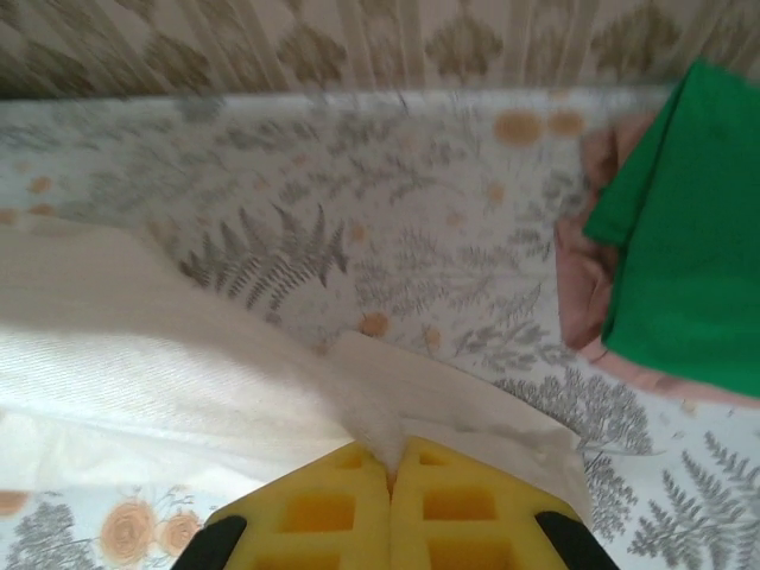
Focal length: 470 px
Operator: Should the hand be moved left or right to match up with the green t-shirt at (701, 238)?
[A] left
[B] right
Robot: B
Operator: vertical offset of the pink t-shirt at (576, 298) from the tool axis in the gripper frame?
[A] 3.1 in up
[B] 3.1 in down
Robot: B
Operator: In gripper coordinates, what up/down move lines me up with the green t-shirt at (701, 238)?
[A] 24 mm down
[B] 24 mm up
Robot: A
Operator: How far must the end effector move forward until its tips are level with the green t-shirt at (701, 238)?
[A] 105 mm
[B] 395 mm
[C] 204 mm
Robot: C
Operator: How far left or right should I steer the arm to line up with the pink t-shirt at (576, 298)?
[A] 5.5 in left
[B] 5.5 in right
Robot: B
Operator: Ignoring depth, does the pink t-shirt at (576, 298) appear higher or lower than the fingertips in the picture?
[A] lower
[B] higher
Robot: B
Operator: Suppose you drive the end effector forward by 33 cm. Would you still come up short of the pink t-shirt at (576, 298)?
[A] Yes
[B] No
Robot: B
